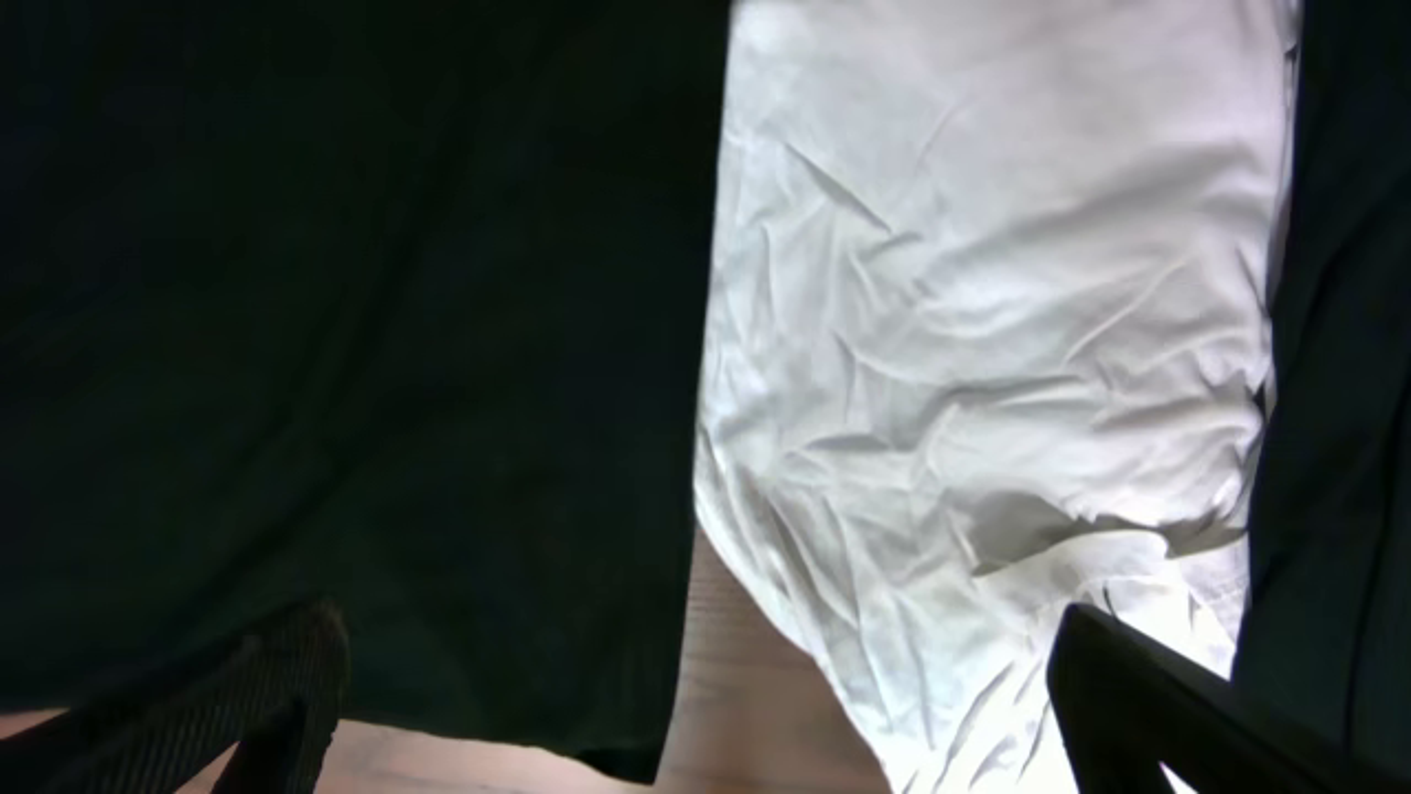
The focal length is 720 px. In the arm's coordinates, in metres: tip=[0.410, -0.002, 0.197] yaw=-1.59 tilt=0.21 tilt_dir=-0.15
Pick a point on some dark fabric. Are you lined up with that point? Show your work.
Dark fabric: at (360, 199)
Spot straight below the gripper: (688, 368)
Gap right in the image: about -0.129 m
Gap up in the image: about 0.068 m
Image right, in the arm's axes = (cos(yaw), sin(yaw)) = (cos(-1.59), sin(-1.59)) = (-0.019, -1.000)
Image up, in the arm's axes = (-sin(yaw), cos(yaw)) = (1.000, -0.019)
Move = gap right * image right + gap up * image up = -0.129 * (-0.019, -1.000) + 0.068 * (1.000, -0.019) = (0.070, 0.128) m
Target = tip + move = (0.410, -0.002) + (0.070, 0.128) = (0.480, 0.126) m
Distance to move = sqrt(0.070^2 + 0.128^2) = 0.146 m
Lined up (within 0.02 m)? 0.146 >= 0.02, so no
